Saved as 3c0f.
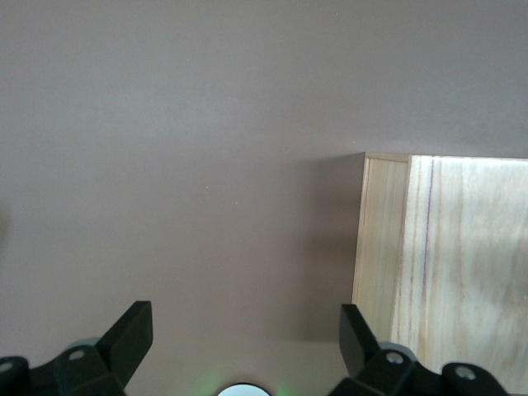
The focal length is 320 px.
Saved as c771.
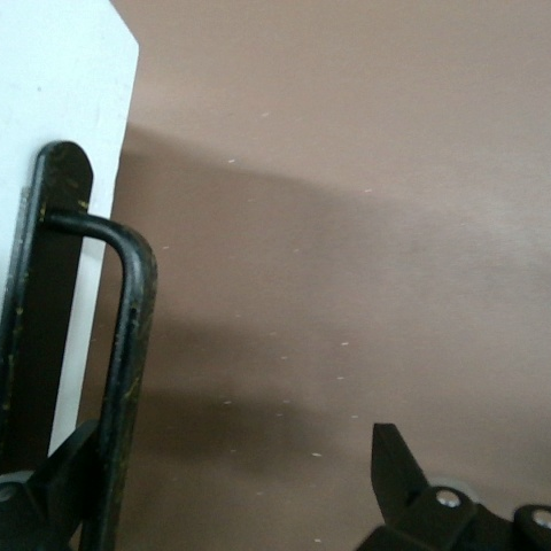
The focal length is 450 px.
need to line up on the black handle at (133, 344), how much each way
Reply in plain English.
Slide 2.8 cm left and 4.8 cm up.
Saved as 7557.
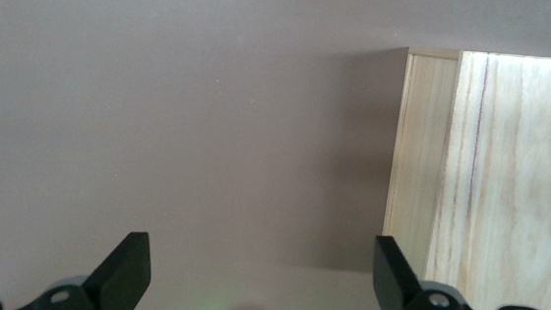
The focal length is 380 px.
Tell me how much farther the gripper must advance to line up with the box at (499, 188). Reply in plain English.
Still 27.2 cm.
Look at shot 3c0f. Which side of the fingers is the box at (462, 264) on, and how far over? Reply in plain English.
For the box at (462, 264): 28.0 cm right.
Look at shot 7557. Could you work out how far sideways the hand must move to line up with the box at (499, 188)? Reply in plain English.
Just about 25.8 cm right.
